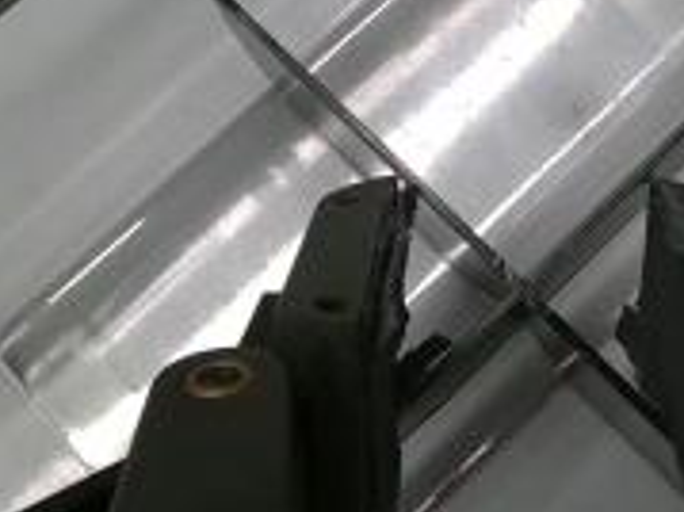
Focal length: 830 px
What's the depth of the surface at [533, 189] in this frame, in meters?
0.121 m.
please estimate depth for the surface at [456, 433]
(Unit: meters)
0.116 m, roughly.
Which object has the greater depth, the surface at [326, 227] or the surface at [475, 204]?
The surface at [475, 204] is more distant.
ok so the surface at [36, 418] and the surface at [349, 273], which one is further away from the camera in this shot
Farther: the surface at [36, 418]
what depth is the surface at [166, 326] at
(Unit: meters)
Looks like 0.129 m.
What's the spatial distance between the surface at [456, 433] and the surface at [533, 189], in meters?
Straight line: 0.038 m.
